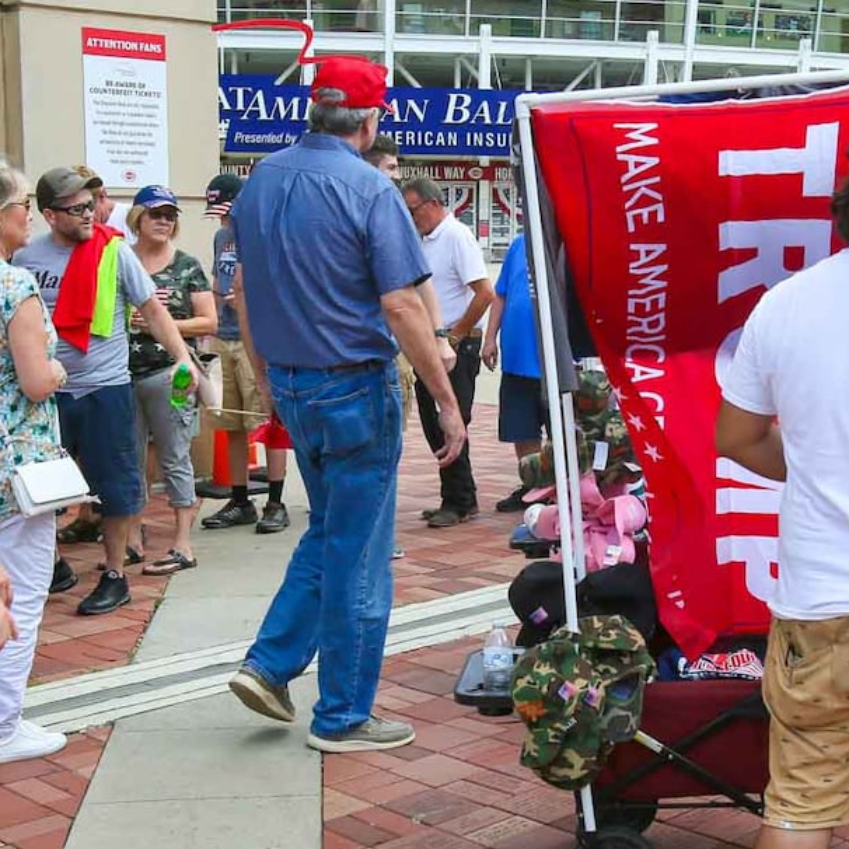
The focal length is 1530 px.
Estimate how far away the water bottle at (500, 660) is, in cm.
437.5
